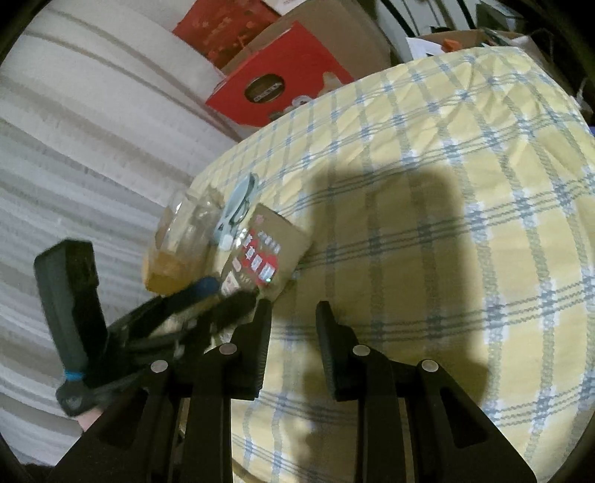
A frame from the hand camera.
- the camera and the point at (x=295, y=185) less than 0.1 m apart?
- no
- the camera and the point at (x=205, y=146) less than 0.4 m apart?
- no
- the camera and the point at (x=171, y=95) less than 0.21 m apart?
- no
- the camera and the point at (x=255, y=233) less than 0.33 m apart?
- yes
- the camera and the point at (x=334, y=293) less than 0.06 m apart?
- no
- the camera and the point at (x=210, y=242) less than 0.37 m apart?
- yes
